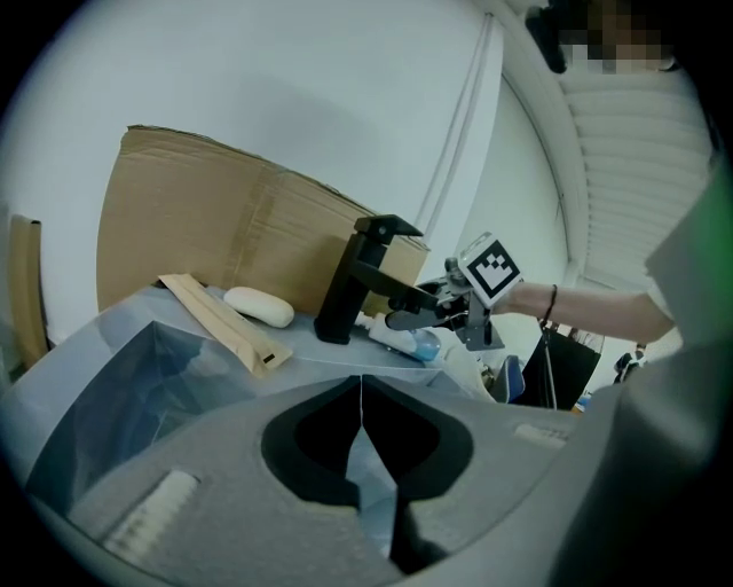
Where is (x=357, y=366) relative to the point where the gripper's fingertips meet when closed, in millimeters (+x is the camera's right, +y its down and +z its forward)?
(-16, 38, 93)

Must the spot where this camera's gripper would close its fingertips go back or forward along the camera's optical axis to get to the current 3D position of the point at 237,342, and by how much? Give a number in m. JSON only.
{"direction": "forward", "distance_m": 0.019}

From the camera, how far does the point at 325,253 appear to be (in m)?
0.264

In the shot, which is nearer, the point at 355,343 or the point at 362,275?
the point at 362,275

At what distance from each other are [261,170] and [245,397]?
0.962 ft

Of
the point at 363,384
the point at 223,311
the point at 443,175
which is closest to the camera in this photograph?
the point at 363,384

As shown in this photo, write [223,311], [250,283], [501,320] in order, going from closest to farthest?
[223,311], [250,283], [501,320]

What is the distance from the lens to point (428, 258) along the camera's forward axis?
0.361m

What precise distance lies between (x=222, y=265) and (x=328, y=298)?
16.4 centimetres

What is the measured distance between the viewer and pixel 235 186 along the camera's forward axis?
18.5cm

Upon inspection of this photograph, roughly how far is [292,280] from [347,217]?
131mm

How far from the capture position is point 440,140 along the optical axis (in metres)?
0.311

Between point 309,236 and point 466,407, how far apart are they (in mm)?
262

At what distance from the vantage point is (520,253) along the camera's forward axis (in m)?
0.907

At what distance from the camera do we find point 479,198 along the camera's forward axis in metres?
0.688

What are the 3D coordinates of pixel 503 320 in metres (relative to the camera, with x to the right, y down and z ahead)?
(1.141, 0.236, 1.192)

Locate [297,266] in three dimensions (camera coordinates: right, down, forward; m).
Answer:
(-0.102, -0.038, 0.252)

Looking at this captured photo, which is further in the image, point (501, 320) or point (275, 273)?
point (501, 320)

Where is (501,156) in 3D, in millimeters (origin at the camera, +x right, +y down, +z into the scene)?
(759, -752, 663)

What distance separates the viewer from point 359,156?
26.5 centimetres

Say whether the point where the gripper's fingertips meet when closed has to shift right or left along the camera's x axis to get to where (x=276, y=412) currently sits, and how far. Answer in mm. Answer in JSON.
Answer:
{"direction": "left", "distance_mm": 45}

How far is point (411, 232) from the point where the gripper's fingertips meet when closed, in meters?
0.138

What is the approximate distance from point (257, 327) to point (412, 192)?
0.363 meters

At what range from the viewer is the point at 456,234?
0.374 m

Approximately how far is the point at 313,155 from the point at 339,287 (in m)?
0.228

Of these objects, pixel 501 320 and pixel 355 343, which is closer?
pixel 355 343

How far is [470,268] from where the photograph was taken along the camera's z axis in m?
0.183
